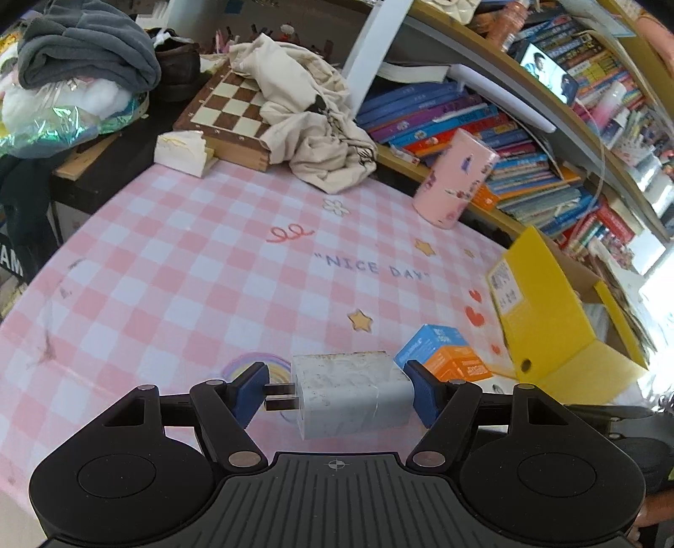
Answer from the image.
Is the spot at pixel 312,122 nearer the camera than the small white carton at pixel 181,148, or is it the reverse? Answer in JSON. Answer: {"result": "small white carton"}
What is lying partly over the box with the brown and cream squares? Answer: A crumpled cream cloth item is lying partly over it.
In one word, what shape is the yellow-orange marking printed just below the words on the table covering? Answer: Star
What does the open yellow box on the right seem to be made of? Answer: Cardboard
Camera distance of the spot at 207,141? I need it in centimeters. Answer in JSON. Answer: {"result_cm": 36.3}
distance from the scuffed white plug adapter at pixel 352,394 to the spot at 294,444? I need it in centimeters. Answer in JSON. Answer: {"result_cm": 10.7}
